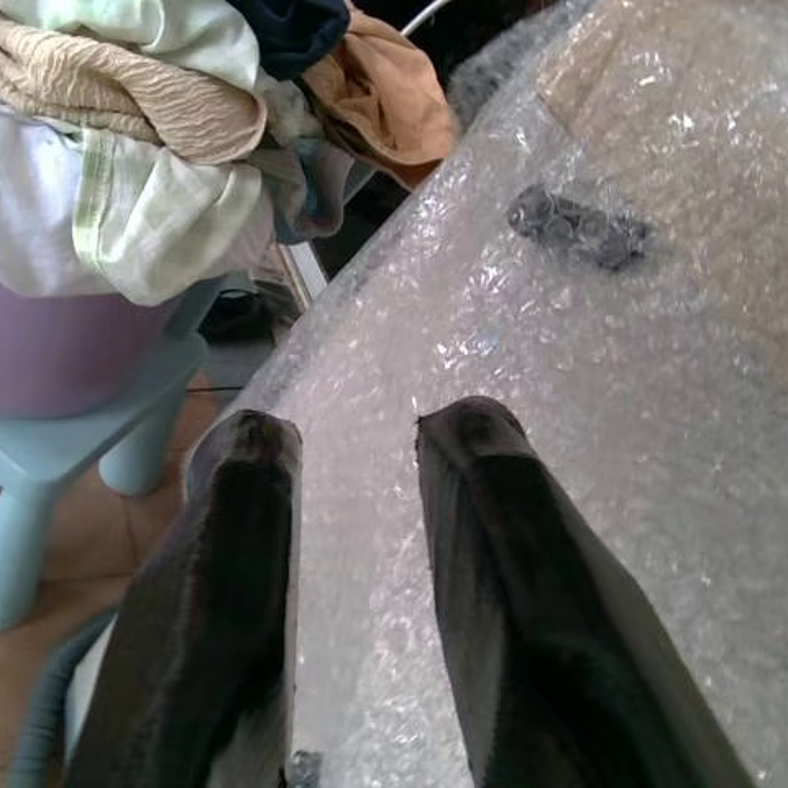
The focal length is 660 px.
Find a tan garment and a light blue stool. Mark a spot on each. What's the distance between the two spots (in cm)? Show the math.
Tan garment: at (81, 81), depth ≈ 32.4 cm
Light blue stool: at (30, 458), depth ≈ 53.3 cm
Difference across the image ≈ 23.7 cm
Depth difference = 53.3 − 32.4 = 20.9 cm
Straight-line distance = √(difference across the image² + depth difference²) = √(23.7² + 20.9²) = 31.6 cm
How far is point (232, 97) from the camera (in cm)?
33.7
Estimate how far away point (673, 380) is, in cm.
18.1
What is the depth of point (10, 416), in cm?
52.5
